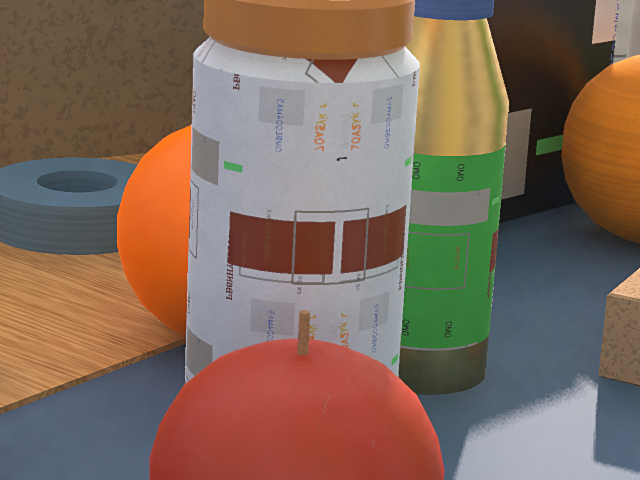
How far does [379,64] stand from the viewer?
425 mm

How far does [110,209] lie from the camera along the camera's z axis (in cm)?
63.1

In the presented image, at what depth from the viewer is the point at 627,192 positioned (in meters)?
0.654

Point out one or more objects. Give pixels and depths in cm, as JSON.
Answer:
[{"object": "jar", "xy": [300, 175], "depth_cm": 42.3}]

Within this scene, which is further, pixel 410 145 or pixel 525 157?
pixel 525 157

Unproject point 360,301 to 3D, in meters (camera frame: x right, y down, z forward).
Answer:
(0.011, 0.016, 0.439)

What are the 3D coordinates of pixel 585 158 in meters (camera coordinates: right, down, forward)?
(0.106, -0.033, 0.664)

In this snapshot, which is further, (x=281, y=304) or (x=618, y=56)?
(x=618, y=56)

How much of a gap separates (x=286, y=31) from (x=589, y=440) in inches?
6.52

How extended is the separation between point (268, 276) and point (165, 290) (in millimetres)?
98

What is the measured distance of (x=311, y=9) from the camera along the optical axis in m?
0.412

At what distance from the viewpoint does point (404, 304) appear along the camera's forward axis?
0.517 meters

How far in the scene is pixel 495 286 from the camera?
628mm

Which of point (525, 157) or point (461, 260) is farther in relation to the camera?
point (525, 157)

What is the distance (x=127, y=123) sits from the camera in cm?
77.0

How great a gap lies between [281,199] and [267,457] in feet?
0.289

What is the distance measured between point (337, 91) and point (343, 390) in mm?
85

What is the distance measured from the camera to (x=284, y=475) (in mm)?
357
